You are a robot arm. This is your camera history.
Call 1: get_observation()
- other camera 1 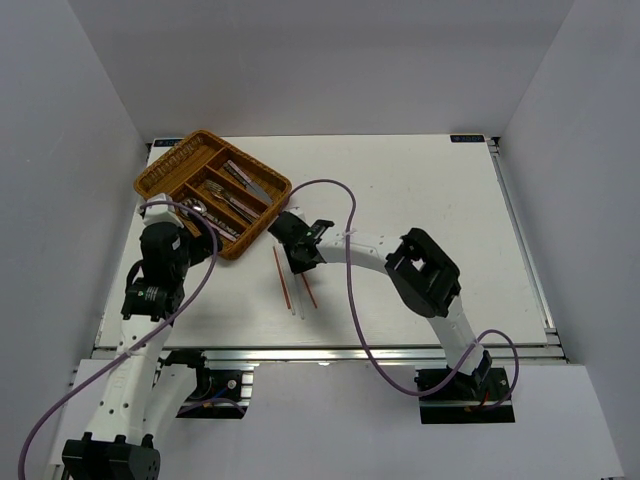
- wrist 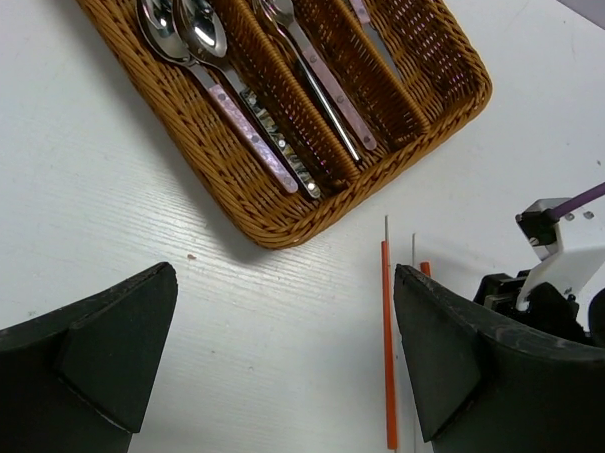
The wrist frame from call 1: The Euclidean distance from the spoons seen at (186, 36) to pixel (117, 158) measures 11.8 cm.
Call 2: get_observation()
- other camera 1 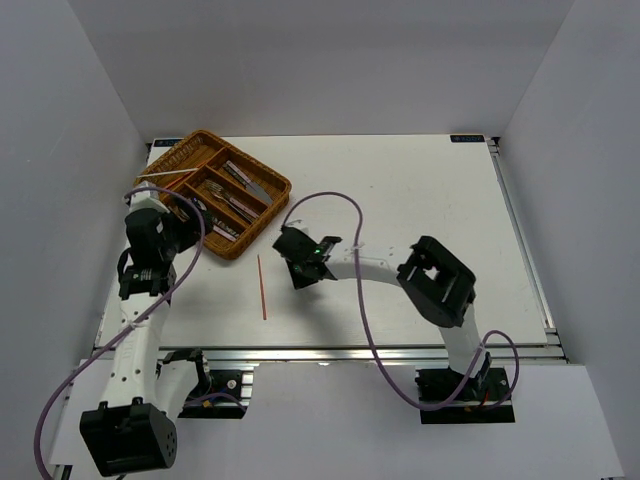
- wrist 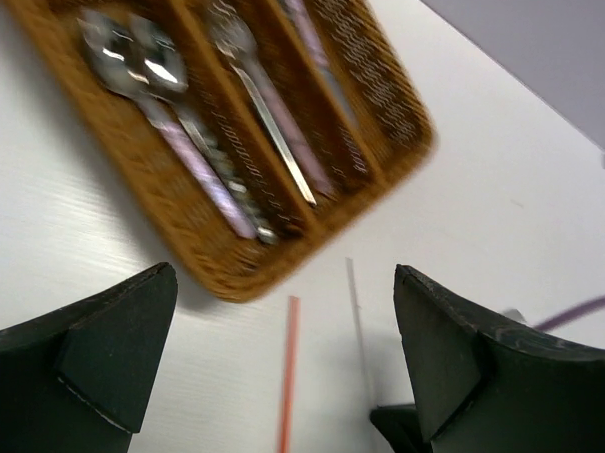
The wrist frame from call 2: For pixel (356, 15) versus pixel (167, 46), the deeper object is pixel (356, 15).
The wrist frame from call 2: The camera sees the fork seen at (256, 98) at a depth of 36.9 cm.
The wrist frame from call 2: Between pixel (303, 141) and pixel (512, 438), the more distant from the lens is pixel (303, 141).
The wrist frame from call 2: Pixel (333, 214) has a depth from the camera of 33.9 cm.
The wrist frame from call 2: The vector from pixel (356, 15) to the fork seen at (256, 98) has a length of 13.9 cm.
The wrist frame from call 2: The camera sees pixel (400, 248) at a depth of 45.0 cm.
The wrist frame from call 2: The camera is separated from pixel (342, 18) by 40.8 cm.
